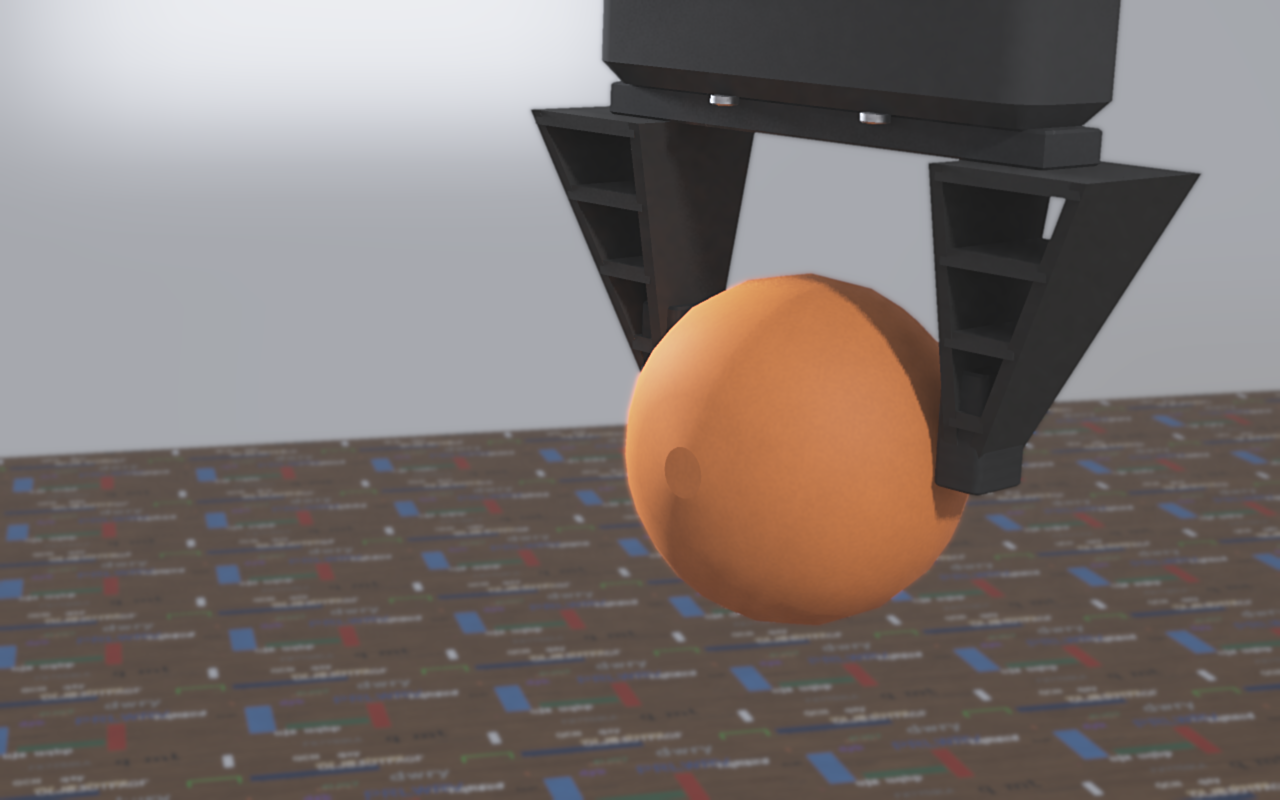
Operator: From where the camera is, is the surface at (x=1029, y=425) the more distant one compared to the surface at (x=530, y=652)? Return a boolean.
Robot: false
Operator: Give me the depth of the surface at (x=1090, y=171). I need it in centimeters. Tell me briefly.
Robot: Roughly 32.7 cm.
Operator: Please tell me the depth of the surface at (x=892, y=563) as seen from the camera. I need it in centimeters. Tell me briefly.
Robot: Close to 35.2 cm.
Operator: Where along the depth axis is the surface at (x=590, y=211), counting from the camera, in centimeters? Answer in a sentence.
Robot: That's 39.7 cm.
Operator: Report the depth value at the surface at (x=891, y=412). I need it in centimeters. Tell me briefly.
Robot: 34.6 cm or so.
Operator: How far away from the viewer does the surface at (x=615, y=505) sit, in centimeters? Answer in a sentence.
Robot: I'd estimate 409.6 cm.
